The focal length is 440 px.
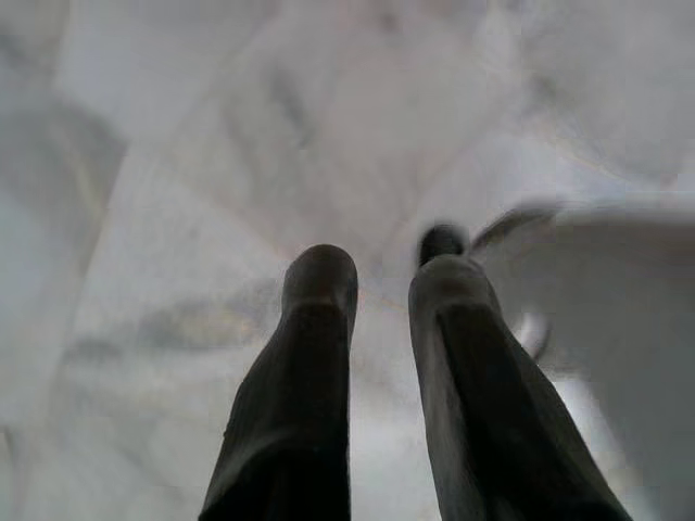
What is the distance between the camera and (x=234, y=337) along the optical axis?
0.633 meters

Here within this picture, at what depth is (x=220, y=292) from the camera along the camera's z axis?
627 millimetres

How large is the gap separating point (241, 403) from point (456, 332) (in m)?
0.035

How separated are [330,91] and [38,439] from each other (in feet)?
2.199

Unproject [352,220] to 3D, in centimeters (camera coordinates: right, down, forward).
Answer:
(0.1, -5.5, 61.3)

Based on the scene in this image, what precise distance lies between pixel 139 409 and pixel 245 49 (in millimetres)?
538

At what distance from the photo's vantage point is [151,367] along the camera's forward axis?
2.108 feet

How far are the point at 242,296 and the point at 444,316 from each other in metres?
0.581

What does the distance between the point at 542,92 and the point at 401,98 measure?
191 millimetres

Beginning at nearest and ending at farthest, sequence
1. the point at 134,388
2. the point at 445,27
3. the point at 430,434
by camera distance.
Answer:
1. the point at 430,434
2. the point at 445,27
3. the point at 134,388

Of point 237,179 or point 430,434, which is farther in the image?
point 237,179

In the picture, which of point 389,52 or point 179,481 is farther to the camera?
point 179,481

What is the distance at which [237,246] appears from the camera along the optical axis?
0.621 meters

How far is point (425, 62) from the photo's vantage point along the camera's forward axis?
591mm

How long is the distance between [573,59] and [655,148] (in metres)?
0.166

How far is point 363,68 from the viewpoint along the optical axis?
1.949 feet

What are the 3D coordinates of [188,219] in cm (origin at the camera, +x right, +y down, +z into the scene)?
(-22.9, -5.7, 61.9)

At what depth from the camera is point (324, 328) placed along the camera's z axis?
0.240 ft

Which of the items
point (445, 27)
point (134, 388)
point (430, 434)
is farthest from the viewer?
point (134, 388)

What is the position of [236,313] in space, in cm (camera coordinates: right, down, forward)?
(-16.4, 7.5, 63.0)

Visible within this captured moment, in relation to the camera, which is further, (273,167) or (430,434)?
(273,167)

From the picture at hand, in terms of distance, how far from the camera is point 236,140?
0.607 metres

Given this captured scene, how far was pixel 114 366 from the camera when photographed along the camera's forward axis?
2.114ft
